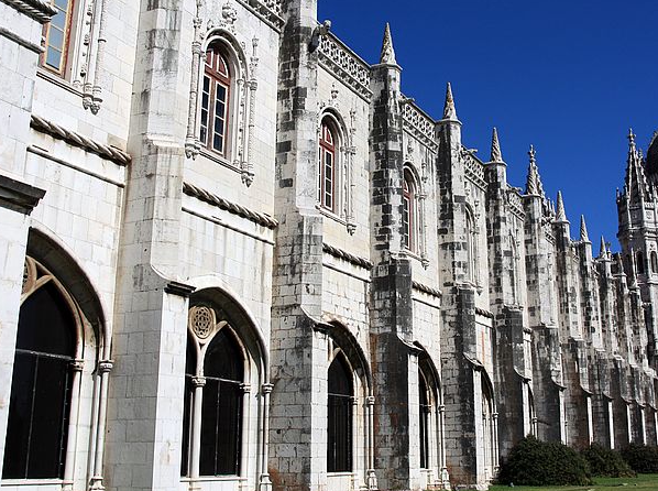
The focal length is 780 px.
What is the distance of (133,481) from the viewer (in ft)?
42.9

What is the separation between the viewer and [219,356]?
665 inches

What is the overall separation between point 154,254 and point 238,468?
5675 millimetres

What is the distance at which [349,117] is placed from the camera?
2320 centimetres

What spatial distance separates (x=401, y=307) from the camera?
2232 centimetres

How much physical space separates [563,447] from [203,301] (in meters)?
17.8

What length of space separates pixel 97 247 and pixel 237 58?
6582 millimetres

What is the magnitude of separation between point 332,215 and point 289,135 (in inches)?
128

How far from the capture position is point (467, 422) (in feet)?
84.2

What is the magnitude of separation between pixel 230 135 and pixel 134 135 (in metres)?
3.49

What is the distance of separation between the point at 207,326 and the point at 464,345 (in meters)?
12.3

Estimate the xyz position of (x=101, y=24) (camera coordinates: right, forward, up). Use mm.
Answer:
(-4171, 14669, 4065)

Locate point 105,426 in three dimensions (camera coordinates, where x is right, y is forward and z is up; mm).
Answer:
(-3768, 13577, -3055)

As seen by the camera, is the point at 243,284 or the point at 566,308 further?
the point at 566,308

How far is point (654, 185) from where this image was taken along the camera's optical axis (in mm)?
72527

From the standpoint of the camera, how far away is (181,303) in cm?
1388

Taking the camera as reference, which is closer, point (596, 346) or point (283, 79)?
point (283, 79)

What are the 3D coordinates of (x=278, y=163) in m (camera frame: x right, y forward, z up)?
(-1.21, 19.15, 2.00)

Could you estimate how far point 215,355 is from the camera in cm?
1675

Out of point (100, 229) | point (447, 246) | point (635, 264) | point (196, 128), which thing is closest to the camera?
point (100, 229)

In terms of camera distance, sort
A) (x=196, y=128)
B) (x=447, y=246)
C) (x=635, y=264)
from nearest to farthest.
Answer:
1. (x=196, y=128)
2. (x=447, y=246)
3. (x=635, y=264)

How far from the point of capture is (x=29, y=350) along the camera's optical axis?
41.8ft

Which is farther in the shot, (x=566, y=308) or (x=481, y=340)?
(x=566, y=308)
